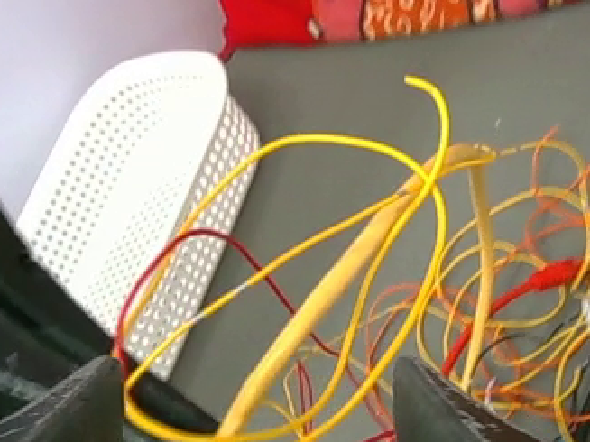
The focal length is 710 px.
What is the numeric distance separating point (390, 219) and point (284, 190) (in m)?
0.444

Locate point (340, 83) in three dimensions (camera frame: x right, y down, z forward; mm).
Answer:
(40, -123, 653)

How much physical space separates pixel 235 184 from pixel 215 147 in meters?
0.045

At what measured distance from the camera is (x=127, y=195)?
2.526 feet

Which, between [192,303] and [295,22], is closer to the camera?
[192,303]

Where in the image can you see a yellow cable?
(331, 289)

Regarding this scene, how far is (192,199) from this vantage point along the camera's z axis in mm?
582

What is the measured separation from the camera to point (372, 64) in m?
0.638

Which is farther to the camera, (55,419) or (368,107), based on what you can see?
(368,107)

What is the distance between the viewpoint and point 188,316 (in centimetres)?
60.5

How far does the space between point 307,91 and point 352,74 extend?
0.160 feet

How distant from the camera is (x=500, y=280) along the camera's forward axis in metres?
0.465

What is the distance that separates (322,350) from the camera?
522mm

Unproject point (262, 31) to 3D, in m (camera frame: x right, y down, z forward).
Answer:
(-0.033, -0.189, 0.727)

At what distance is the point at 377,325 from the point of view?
50.5 centimetres

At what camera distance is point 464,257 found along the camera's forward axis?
1.600 ft

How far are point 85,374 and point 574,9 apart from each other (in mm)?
505

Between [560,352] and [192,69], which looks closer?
[560,352]
